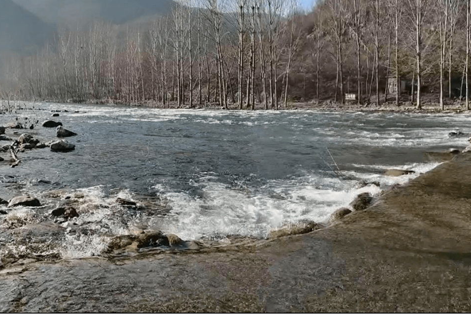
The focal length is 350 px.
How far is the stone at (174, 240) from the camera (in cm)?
424.6
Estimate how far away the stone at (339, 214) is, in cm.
518.0
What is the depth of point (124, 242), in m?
4.180
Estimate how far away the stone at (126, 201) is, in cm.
578.1
